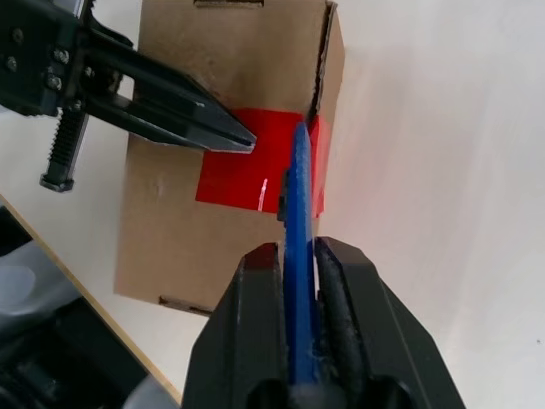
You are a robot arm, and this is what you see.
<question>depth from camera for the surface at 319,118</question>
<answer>roughly 15.8 cm</answer>
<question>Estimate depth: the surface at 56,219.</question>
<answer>roughly 28.8 cm</answer>
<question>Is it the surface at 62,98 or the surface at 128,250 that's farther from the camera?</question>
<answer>the surface at 128,250</answer>
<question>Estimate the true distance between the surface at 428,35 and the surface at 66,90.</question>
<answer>roughly 17.5 cm</answer>
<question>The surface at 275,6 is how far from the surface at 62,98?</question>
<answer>roughly 8.7 cm</answer>
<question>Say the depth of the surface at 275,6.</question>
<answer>roughly 15.5 cm</answer>
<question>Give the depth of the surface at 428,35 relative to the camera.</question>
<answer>roughly 20.7 cm</answer>
